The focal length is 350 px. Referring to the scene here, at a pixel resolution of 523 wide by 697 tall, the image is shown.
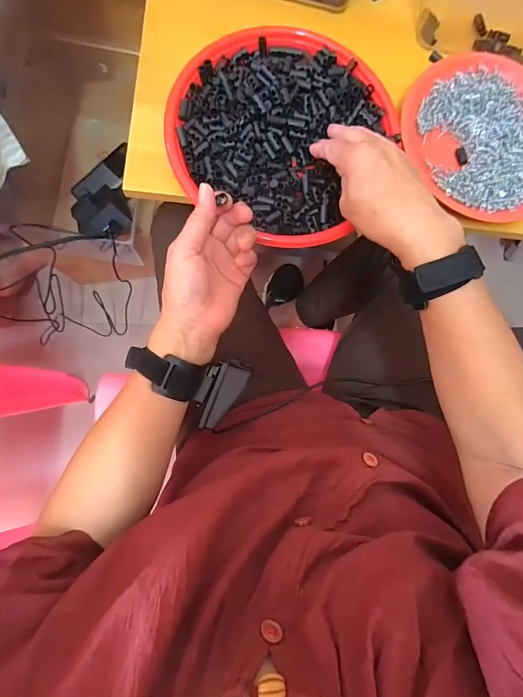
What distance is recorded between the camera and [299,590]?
0.736 feet

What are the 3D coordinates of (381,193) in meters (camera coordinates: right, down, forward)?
(0.096, -0.124, 0.281)

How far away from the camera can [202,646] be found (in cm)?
18.7

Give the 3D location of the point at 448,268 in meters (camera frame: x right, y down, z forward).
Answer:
(0.142, -0.061, 0.269)

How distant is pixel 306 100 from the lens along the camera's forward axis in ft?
1.21

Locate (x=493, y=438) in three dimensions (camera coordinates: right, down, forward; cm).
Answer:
(18.1, 7.1, 27.7)

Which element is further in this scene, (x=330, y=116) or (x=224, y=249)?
(x=330, y=116)

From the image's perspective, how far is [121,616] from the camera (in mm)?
185

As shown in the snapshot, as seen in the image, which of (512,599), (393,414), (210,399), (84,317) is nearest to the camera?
(512,599)

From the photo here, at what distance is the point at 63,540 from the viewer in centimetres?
27.5

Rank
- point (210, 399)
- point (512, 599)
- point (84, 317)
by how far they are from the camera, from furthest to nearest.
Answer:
1. point (84, 317)
2. point (210, 399)
3. point (512, 599)

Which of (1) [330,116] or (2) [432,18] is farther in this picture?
(2) [432,18]

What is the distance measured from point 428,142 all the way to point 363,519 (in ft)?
1.32

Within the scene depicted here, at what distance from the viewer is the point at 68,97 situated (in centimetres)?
70.5

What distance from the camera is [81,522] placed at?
0.936 feet

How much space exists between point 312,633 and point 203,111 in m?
0.45

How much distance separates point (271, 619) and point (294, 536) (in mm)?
50

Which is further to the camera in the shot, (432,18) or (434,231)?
(432,18)

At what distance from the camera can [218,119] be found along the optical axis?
0.36 metres

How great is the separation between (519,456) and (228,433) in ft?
0.82

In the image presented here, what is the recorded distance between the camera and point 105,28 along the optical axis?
0.76 metres

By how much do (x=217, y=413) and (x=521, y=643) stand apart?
243mm

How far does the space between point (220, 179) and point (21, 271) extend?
2.062 ft
